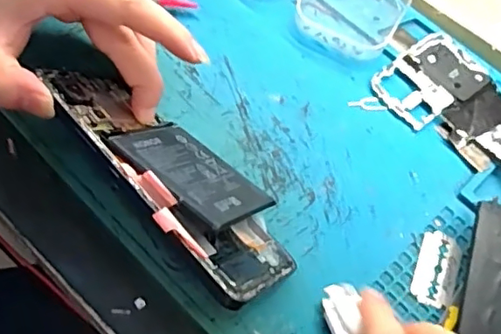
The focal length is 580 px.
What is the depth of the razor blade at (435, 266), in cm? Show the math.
Edge pixels: (446, 234), (427, 307)
True size ≈ 4.2 cm
Size in pixels = sqrt((446 - 427)^2 + (307 - 234)^2) = 75 px
Depth = focal length * true size / size in pixels = 580 * 4.2 / 75 = 32.5 cm
